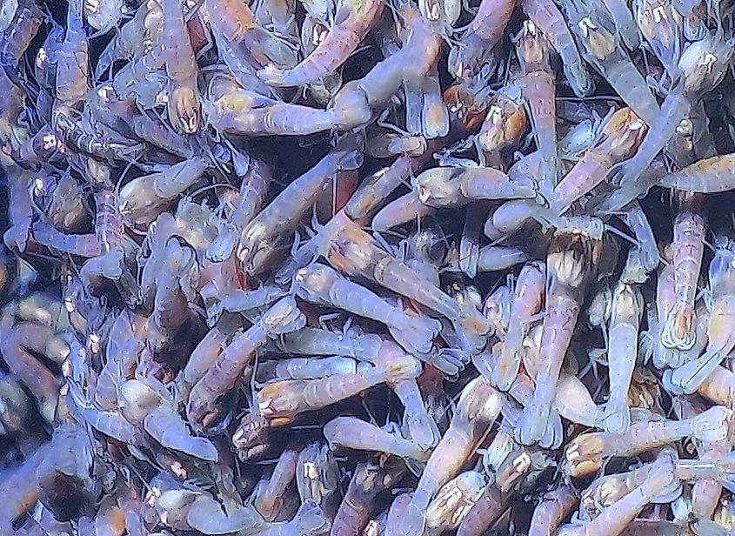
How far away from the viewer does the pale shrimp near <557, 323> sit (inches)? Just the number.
11.8
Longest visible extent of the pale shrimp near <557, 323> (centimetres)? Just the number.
4.8
